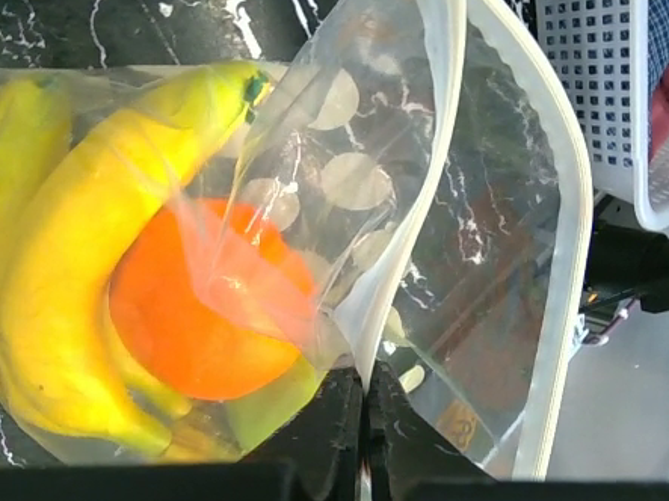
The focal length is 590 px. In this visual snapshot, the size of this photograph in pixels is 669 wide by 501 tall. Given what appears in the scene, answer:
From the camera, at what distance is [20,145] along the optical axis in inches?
7.98

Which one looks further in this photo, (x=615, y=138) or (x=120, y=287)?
(x=615, y=138)

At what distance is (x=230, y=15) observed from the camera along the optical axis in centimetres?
31.0

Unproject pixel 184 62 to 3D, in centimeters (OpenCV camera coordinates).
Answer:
(-7.3, -9.2, 30.1)

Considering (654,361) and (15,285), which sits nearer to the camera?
(15,285)

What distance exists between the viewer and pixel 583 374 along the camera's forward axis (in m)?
0.58

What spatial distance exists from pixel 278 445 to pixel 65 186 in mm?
135

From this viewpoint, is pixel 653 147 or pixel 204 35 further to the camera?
pixel 653 147

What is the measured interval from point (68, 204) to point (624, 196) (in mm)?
361

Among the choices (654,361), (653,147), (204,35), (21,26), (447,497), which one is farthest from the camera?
(654,361)

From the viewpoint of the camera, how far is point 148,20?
28.8 centimetres

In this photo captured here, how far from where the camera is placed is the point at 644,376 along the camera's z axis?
0.67m

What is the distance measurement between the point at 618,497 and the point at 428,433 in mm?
63

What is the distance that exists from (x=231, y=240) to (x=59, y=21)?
0.15 meters

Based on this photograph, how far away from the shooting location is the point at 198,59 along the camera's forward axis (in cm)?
30.4

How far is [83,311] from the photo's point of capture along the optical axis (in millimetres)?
195

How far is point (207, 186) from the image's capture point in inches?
7.65

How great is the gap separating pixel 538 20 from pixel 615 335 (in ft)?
1.15

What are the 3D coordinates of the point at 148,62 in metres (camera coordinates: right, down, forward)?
(-0.088, -0.089, 0.291)

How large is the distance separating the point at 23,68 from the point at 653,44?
37.2 cm

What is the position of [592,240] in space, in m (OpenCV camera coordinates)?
(0.233, -0.009, 0.516)

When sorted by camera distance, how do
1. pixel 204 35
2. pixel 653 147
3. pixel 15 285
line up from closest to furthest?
pixel 15 285 → pixel 204 35 → pixel 653 147

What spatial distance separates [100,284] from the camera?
0.20m
